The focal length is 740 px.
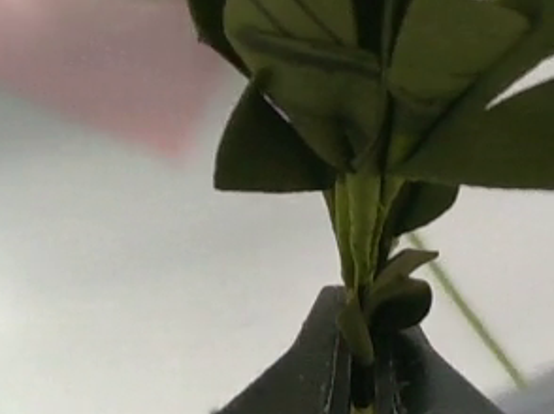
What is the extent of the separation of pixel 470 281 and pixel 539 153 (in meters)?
0.367

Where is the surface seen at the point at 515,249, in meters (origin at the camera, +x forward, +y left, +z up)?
(0.465, -0.153, -0.026)

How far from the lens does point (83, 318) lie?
1.293ft

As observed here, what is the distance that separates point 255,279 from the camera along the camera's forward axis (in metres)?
0.418

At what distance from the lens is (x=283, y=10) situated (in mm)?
104

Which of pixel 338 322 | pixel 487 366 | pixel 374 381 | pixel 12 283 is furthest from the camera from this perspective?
pixel 487 366

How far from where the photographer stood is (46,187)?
0.375 meters

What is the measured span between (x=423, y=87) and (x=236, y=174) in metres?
0.033

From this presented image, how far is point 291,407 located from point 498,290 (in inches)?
15.87

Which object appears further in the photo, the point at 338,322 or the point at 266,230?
the point at 266,230

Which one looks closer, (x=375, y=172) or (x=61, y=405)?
(x=375, y=172)

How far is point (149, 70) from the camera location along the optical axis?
15.01 inches

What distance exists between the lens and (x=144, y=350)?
40.7 cm

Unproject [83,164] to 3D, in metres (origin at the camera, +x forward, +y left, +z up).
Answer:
(0.379, 0.094, 0.022)

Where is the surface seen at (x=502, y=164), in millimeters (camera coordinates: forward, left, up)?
(105, -32, 6)

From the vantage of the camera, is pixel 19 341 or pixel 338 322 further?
pixel 19 341

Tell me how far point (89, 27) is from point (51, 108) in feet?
0.140

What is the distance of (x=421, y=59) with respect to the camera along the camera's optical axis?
0.328 ft

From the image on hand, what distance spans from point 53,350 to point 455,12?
0.342 m

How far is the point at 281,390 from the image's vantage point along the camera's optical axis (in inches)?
3.69

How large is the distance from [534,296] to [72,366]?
287 mm

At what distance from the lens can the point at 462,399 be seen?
88mm

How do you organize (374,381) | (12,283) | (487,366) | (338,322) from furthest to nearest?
(487,366) → (12,283) → (338,322) → (374,381)
